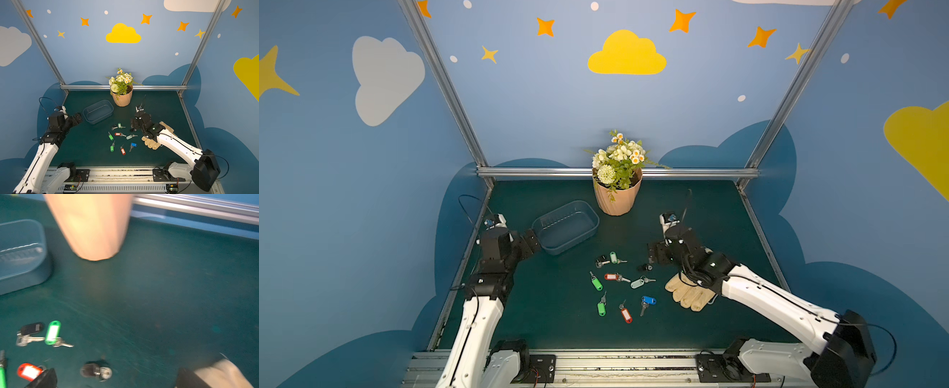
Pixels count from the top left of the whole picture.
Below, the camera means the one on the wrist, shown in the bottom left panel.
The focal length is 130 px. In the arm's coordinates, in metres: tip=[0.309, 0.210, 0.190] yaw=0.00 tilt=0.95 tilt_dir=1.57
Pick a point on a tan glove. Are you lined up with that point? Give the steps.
Tan glove: pixel (220, 385)
Going straight down, the gripper lands at: (114, 381)
Error right in the image: about 0.196 m
Error up in the image: about -0.005 m
Image right, in the arm's axes = (cos(yaw), sin(yaw)) = (cos(0.00), sin(0.00)) = (1.000, 0.000)
Image up, in the arm's axes = (-sin(yaw), cos(yaw)) = (0.000, 1.000)
Move = error right * image right + error up * image up = 0.196 * (1.000, 0.000) + (-0.005) * (0.000, 1.000) = (0.196, -0.005) m
Target = tip + move = (0.309, 0.210) + (0.196, -0.005) = (0.505, 0.205) m
Length of the move = sqrt(0.196^2 + (-0.005)^2) = 0.196 m
Lined up (within 0.02 m)? 0.196 >= 0.02, so no
